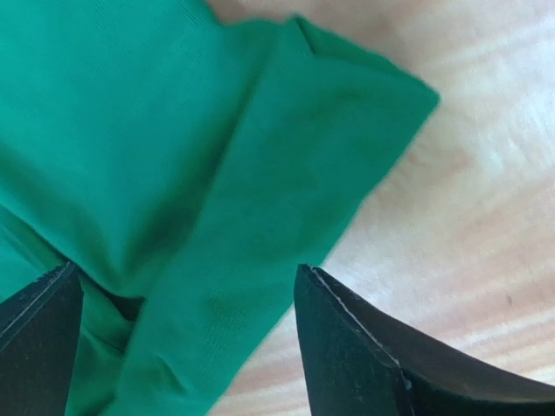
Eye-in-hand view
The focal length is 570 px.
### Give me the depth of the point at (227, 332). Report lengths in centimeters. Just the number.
19.6

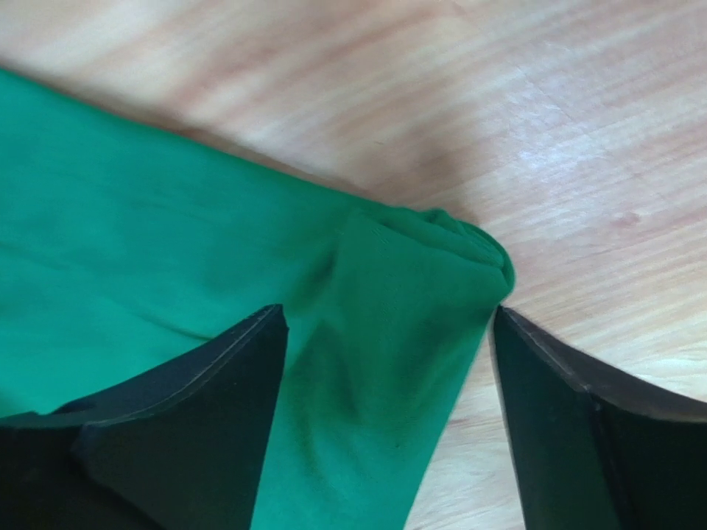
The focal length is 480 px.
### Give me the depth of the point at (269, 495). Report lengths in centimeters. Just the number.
21.2

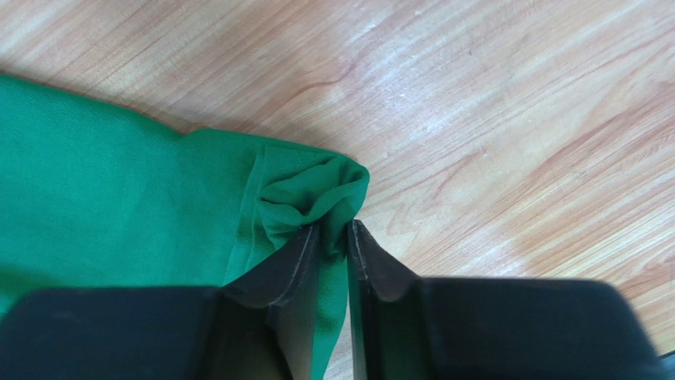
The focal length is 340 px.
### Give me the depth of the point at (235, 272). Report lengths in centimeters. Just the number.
16.5

